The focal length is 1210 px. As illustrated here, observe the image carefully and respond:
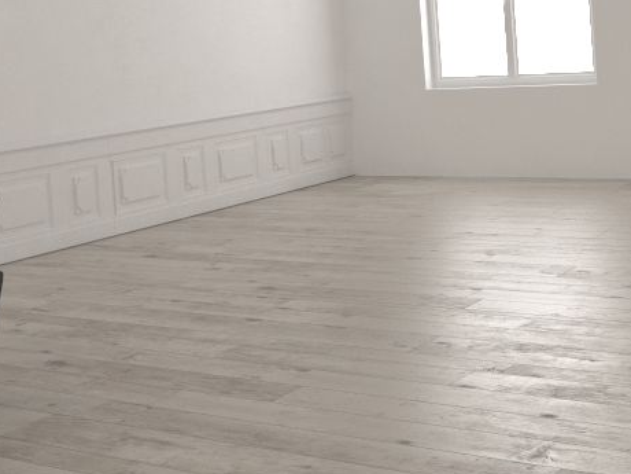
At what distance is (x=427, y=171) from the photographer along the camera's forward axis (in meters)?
11.6

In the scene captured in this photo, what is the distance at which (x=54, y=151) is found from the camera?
8.92m

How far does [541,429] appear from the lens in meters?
4.44

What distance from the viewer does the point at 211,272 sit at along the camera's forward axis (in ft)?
25.5

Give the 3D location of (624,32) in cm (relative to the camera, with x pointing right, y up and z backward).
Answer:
(265, 173, -1015)

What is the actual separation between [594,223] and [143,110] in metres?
3.64

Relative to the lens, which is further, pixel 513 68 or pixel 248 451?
pixel 513 68

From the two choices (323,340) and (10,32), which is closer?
(323,340)

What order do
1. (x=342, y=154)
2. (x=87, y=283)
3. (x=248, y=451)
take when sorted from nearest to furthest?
1. (x=248, y=451)
2. (x=87, y=283)
3. (x=342, y=154)

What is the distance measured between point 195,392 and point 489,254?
9.41 feet

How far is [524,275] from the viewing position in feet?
22.8

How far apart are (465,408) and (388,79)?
7.23 meters

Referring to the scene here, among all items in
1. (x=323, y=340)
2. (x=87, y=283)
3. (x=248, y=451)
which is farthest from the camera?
(x=87, y=283)

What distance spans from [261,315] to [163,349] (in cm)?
70

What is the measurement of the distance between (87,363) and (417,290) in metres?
1.88

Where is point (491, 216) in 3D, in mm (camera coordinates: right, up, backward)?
(1304, 150, -9014)

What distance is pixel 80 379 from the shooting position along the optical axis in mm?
5600

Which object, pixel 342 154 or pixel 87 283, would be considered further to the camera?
pixel 342 154

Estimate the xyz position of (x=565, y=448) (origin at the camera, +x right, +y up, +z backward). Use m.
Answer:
(0.85, -0.71, -4.23)

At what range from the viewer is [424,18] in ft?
37.3

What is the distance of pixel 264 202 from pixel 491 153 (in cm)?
217

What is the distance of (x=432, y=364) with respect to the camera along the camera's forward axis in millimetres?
5351

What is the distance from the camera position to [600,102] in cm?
1041
